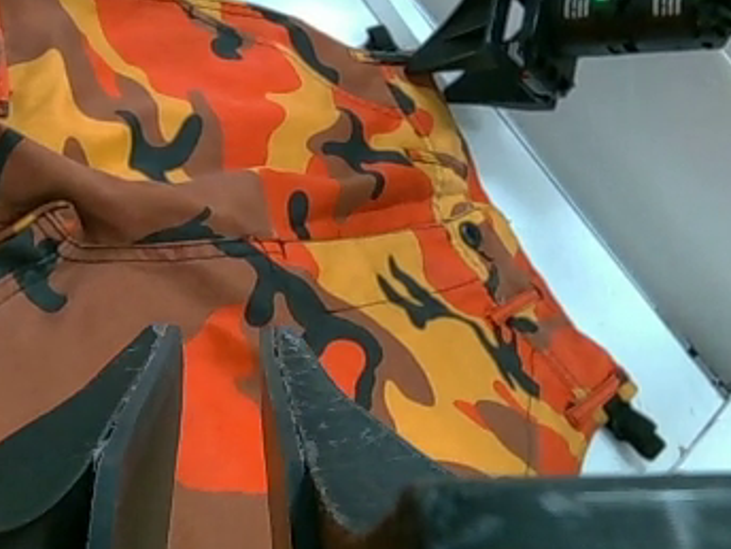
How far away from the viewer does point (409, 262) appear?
0.54 m

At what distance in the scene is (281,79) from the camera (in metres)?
0.54

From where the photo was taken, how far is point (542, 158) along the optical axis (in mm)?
771

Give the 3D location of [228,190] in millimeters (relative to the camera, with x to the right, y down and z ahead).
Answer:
(-75, -46, 448)

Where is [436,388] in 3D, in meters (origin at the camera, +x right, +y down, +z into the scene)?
(0.038, 0.062, 0.468)

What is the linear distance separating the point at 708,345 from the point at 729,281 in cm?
5.9

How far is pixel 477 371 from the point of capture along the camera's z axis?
0.50 meters

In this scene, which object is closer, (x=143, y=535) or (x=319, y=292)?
(x=143, y=535)

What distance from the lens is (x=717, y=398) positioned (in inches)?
26.56

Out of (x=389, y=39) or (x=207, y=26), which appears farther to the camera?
(x=389, y=39)

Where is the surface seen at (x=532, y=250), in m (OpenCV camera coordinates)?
(0.121, -0.019, 0.637)

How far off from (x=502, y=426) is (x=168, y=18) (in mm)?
323

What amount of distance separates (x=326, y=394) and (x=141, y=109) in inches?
15.29

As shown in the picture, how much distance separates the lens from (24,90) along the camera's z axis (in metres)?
0.42

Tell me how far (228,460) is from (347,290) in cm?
13.6

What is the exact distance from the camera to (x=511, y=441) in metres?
0.48

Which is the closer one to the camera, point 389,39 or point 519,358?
point 519,358

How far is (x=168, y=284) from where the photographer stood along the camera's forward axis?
0.41 metres

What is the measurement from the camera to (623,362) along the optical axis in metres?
0.63

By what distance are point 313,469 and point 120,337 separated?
31.9 cm

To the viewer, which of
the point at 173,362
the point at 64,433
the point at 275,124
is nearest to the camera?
the point at 64,433

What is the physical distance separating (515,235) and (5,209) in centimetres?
38.4

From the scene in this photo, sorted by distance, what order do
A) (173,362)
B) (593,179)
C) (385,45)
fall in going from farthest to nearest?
(593,179) → (385,45) → (173,362)
